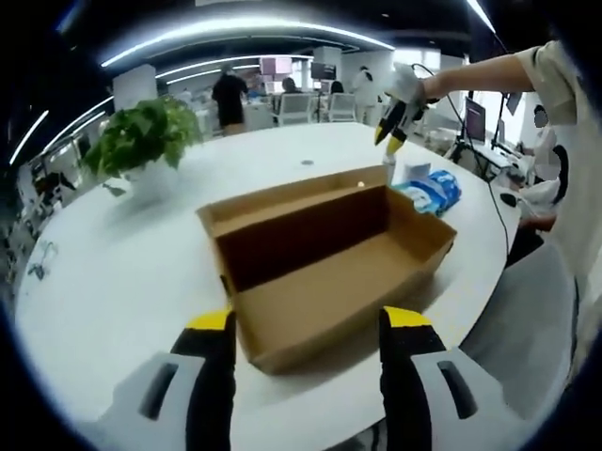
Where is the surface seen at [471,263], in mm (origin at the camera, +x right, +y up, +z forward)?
(321, -77, 287)

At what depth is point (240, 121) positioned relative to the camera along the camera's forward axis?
2427mm

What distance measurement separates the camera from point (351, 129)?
1.04m

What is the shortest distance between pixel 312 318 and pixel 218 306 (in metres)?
0.13

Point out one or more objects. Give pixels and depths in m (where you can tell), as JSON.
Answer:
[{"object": "open cardboard box", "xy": [324, 258], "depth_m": 0.308}, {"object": "potted plant", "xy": [141, 136]}]

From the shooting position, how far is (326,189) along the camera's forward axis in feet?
1.48

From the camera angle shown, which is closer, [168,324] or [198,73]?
[168,324]

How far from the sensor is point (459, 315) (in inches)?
8.39

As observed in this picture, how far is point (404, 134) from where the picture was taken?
0.34m

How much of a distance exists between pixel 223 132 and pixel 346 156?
2.52 m

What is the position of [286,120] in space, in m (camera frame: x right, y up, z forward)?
(-0.307, 1.448, 2.506)

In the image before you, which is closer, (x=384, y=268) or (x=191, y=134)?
(x=384, y=268)

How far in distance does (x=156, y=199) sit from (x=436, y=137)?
2.82 metres

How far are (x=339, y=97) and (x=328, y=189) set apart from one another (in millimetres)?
3231

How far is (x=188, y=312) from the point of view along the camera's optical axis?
0.734 ft

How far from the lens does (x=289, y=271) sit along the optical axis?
0.947ft

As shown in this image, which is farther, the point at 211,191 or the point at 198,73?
the point at 198,73

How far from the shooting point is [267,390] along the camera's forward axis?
0.16 m
